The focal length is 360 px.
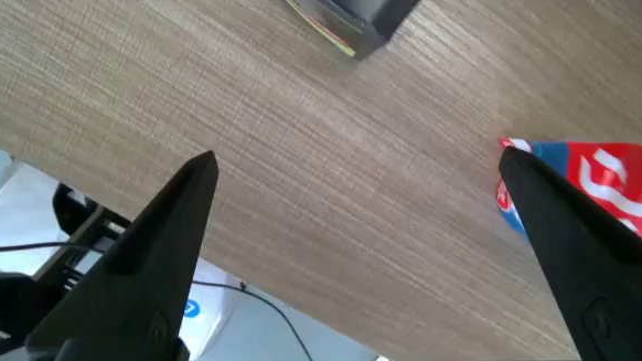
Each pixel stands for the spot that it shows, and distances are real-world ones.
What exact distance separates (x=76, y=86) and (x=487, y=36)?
237mm

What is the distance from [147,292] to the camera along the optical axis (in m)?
0.074

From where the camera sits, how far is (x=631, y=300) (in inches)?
2.60

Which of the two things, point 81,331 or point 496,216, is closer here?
point 81,331

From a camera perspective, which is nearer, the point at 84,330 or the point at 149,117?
the point at 84,330

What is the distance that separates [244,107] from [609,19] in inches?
8.26

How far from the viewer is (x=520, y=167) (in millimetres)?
106

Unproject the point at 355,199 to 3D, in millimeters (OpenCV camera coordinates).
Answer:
(22, 12, 227)

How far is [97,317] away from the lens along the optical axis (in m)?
0.065

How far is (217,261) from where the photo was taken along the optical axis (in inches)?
9.48

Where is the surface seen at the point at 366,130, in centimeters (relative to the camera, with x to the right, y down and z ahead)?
(2.7, -3.0, 21.5)

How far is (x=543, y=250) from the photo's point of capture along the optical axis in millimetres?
98

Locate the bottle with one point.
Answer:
(352, 9)

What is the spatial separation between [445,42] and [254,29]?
0.351ft

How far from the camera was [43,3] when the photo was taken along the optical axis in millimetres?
201

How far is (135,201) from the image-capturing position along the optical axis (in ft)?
0.759

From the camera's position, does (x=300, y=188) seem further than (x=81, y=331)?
Yes

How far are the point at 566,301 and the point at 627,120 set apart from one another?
0.182 m

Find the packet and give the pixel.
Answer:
[606, 187]
